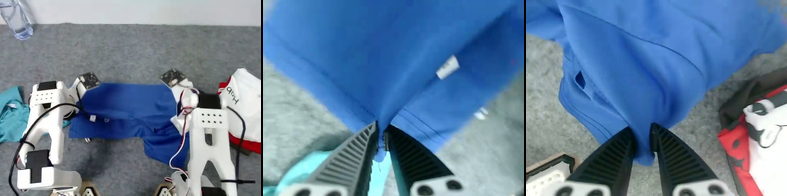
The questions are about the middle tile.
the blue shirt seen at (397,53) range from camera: 13.4 centimeters
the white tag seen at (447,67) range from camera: 13.6 centimeters
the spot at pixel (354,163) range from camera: 9.1 centimeters
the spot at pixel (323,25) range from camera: 13.8 centimeters
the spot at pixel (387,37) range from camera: 13.2 centimeters
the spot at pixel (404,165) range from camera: 9.0 centimeters
